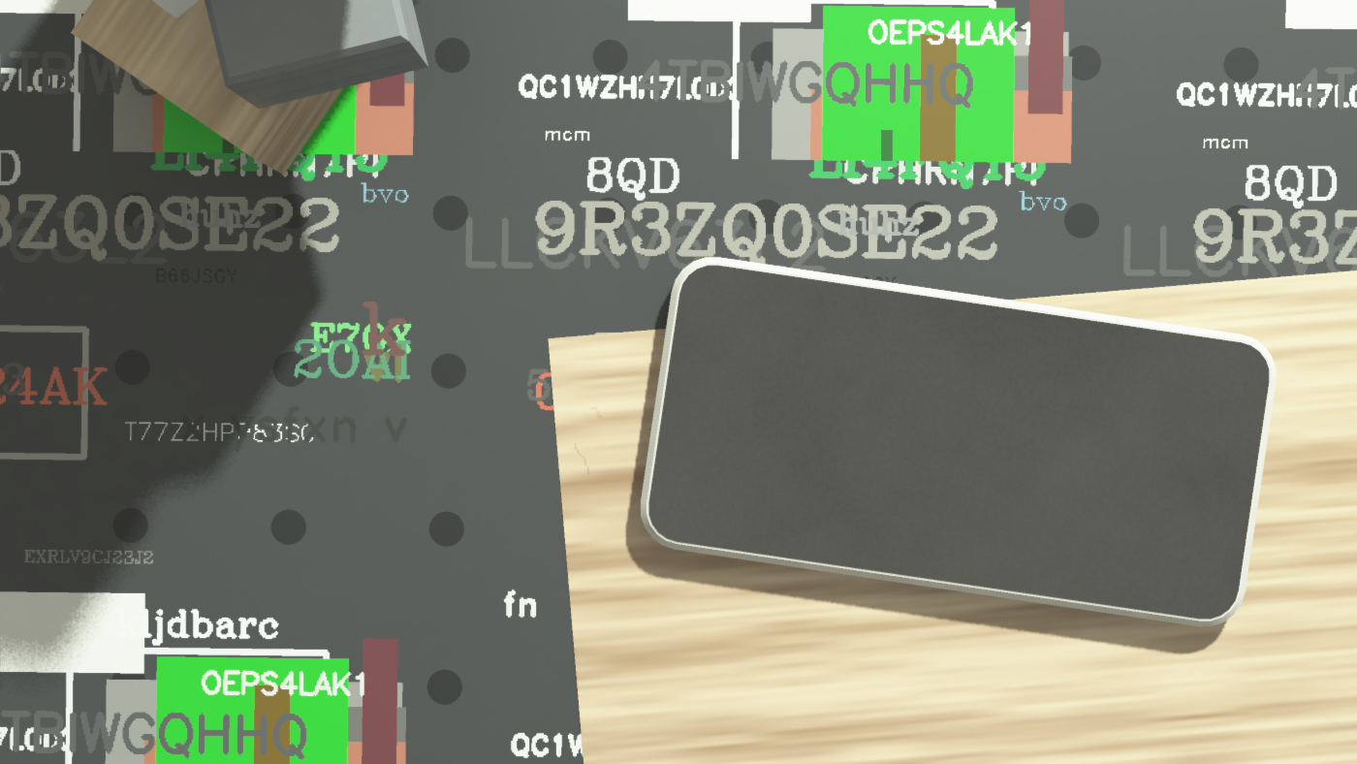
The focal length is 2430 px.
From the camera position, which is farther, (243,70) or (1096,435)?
(1096,435)

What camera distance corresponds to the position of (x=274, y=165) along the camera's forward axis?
574 millimetres

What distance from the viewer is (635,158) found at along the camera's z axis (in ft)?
1.940

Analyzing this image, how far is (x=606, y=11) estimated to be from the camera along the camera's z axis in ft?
1.940

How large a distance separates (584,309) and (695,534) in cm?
6.1

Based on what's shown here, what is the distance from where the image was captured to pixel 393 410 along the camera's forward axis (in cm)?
59.1

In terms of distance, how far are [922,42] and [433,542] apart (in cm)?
17.0

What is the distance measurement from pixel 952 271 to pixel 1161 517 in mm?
78

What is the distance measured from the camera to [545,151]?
1.940 feet

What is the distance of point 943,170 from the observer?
591mm

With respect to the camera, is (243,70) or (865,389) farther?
(865,389)

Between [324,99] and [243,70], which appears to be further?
[324,99]

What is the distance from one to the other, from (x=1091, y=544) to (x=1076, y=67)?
0.381 feet

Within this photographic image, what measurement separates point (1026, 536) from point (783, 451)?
2.44 inches

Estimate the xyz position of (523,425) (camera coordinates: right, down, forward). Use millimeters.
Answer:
(-38, 11, 591)

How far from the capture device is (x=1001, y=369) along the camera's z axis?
1.912ft

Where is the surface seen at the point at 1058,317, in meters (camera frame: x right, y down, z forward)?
(0.091, -0.015, 0.583)

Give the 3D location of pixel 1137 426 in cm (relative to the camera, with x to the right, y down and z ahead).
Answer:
(11.0, 1.1, 58.3)

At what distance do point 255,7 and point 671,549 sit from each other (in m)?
0.171

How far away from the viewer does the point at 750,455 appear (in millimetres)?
583

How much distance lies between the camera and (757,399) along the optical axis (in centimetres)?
58.3
